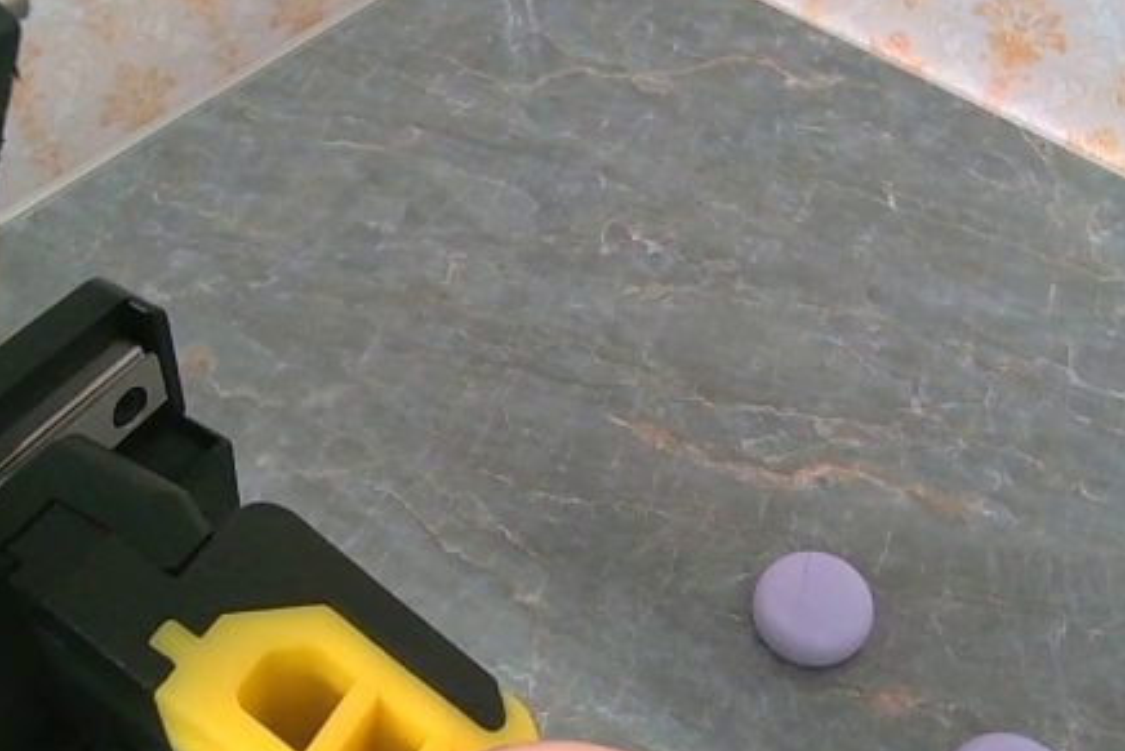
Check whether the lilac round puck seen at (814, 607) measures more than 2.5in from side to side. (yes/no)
no

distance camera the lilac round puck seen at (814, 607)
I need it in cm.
Depth: 41.4cm.

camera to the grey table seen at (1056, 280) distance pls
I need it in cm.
The depth is 52.6cm.

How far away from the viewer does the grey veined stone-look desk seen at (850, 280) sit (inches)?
20.9in or so.

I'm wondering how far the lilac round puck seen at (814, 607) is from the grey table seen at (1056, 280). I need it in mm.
approx 247mm

